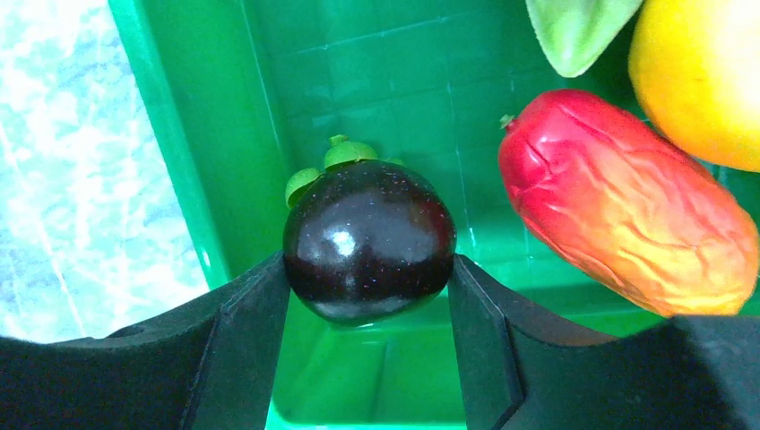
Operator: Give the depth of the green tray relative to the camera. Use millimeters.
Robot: About 174 mm
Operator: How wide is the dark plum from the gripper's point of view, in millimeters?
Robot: About 60 mm
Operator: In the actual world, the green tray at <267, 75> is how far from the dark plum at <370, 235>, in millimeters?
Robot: About 97 mm
